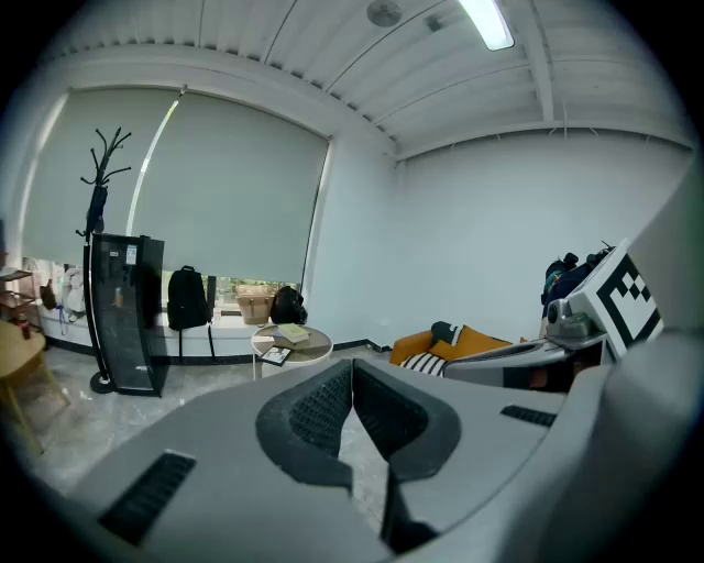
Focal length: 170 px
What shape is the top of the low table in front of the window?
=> The top of the low table is round.
Does pixel <472, 216> lie farther from the camera than the table near <310, 352>?
=> Yep
Which is further off, pixel <404, 195> or pixel <239, 173>? Reply in plain English.
=> That's pixel <404, 195>.
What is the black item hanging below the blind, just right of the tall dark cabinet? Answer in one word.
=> Backpack
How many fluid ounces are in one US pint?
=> 16 fluid ounces
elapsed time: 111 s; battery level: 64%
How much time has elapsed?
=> 111 s
Answer this for the image: pixel <376, 255> closer to the camera than pixel <255, 145>?
=> Nope
Measure how far pixel <376, 255> and the table near <310, 352> are from each other. Reply in plain English.
=> approx 156cm
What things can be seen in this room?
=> There is a coat rack, a dark cabinet, bags, window blinds, tables, an orange seat with a striped cushion, and a black and white marker.
